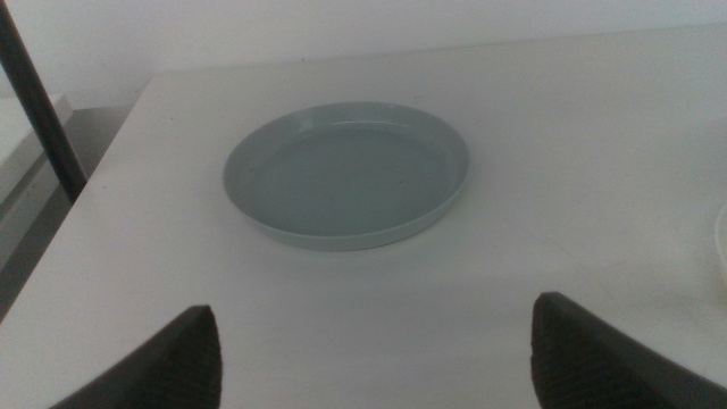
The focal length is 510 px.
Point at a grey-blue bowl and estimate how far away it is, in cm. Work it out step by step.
Pixel: (344, 175)
Edge pixels: (224, 176), (465, 176)
Size in pixels = 465 - 224 = 241 px
True size ≈ 18.1 cm
Depth = focal length × true size / size in pixels = 510 × 18.1 / 241 = 38.3 cm
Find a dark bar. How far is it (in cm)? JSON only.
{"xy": [18, 67], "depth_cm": 36.7}
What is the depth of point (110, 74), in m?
0.603
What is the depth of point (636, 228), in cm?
33.3
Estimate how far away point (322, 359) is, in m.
0.268
